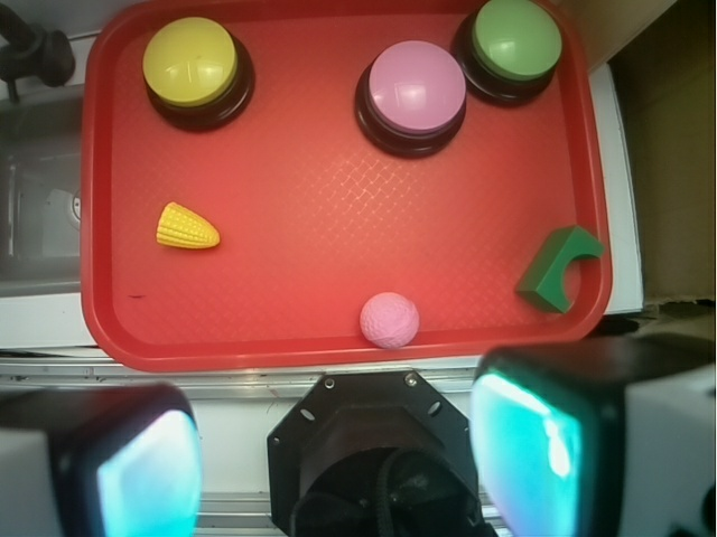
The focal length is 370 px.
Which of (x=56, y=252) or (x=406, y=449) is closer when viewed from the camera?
(x=406, y=449)

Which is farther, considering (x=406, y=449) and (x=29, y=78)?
(x=29, y=78)

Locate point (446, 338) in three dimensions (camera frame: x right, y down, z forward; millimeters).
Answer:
(79, 48, 275)

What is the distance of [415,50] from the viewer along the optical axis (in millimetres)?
260

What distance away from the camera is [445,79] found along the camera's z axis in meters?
0.258

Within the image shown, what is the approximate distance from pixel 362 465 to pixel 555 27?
13.15 inches

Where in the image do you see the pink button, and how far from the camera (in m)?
(417, 87), 0.257 m

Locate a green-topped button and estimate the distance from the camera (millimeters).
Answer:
[514, 39], 257 millimeters

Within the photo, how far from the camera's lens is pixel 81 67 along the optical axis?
292 mm

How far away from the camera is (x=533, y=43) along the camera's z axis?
257 mm

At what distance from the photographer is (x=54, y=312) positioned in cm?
28.3

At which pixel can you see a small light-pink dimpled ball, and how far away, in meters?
(389, 318), 0.249 meters

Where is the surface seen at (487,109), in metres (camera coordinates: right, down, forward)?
(0.120, -0.134, 0.294)

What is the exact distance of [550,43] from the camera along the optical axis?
0.848ft

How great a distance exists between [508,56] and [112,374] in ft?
1.265

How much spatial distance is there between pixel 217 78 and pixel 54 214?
0.571 ft

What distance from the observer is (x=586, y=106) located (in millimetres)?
280

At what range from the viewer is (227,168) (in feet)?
0.946

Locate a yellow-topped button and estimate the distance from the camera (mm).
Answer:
(191, 63), 258 mm

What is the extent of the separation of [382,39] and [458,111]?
0.318 feet

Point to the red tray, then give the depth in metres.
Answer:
(303, 201), 0.288 metres

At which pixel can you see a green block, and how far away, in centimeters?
(558, 269), 25.7 centimeters
